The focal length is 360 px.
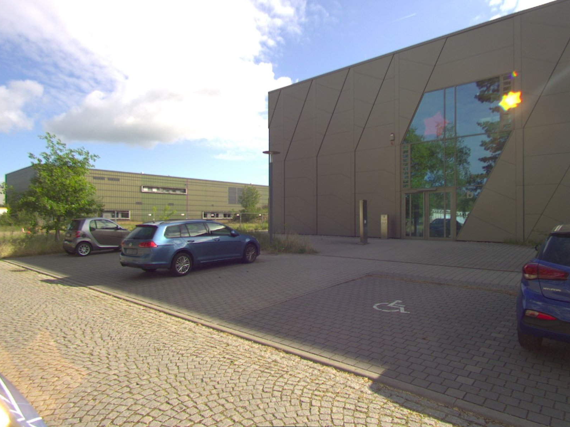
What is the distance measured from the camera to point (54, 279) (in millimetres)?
9655

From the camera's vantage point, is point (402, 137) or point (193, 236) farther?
point (402, 137)

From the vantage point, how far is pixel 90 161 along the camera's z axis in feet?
59.1

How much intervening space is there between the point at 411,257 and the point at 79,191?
1594 centimetres

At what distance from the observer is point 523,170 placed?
15.2 metres

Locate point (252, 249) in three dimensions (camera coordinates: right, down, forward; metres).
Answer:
(-1.06, 1.15, 11.66)

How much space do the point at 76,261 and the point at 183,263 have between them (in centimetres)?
630

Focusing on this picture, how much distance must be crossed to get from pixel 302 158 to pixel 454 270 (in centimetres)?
1512

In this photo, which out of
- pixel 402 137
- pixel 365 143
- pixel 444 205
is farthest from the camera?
pixel 365 143

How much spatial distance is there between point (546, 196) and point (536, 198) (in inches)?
13.5

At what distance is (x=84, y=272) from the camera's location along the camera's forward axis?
35.2 ft

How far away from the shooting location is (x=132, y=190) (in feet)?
239

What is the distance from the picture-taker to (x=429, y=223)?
17.9 m

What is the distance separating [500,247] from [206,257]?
11.6m

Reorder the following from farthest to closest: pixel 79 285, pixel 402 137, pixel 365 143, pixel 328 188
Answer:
pixel 328 188
pixel 365 143
pixel 402 137
pixel 79 285

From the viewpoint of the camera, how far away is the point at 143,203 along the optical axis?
74241 mm

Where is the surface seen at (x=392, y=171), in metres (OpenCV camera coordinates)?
(5.81, -2.19, 19.09)

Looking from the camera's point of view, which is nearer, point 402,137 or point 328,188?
point 402,137

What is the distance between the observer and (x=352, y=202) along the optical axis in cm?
2073

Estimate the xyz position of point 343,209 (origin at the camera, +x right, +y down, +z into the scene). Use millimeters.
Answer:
(3502, -256, 21107)

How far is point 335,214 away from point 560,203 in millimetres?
10843

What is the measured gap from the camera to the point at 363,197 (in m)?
20.2

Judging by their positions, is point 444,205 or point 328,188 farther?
point 328,188
